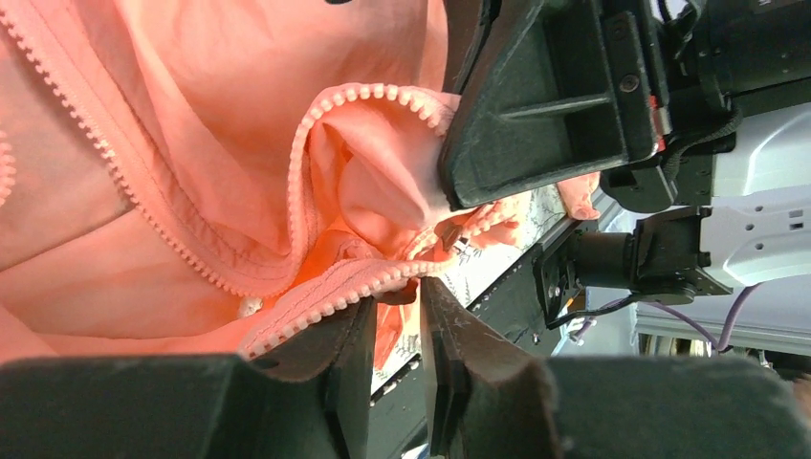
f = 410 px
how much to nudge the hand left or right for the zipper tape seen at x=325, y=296 Approximately 1.9 centimeters to the left.
